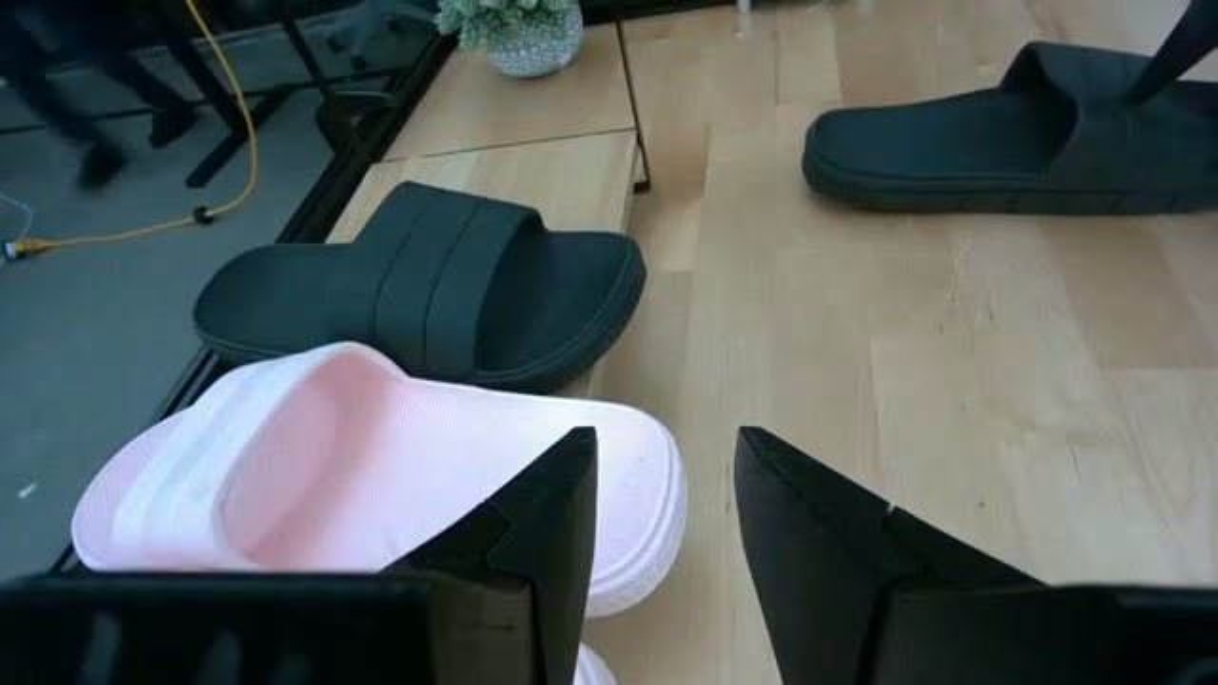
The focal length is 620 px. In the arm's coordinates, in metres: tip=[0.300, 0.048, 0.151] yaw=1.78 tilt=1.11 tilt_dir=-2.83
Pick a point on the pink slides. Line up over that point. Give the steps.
Pink slides: at (364, 478)
Going straight down, the gripper lands: below the image
Error right in the image ≈ -0.129 m
Error up in the image ≈ 0.065 m
Image right, in the arm's axes = (cos(yaw), sin(yaw)) = (cos(1.78), sin(1.78)) = (-0.208, 0.978)
Image up, in the arm's axes = (-sin(yaw), cos(yaw)) = (-0.978, -0.208)
Move = error right × image right + error up × image up = -0.129 × (-0.208, 0.978) + 0.065 × (-0.978, -0.208) = (-0.037, -0.140) m
Goal = tip + move = (0.300, 0.048) + (-0.037, -0.140) = (0.263, -0.092) m
Length of the move = √((-0.037)² + (-0.140)²) = 0.145 m
Lined up already (within 0.02 m)? 0.145 ≥ 0.02, so no
